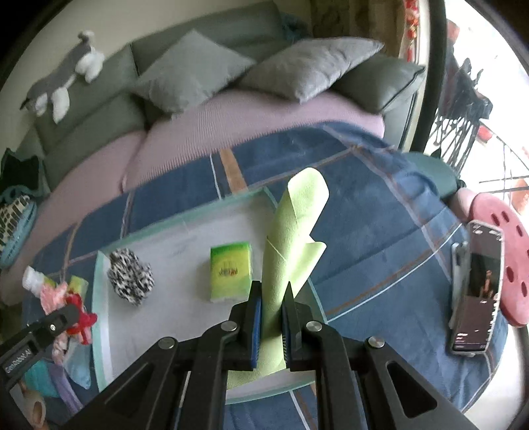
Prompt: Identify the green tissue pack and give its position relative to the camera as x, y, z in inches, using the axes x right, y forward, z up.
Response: (-1.5, 8.7, -1.1)

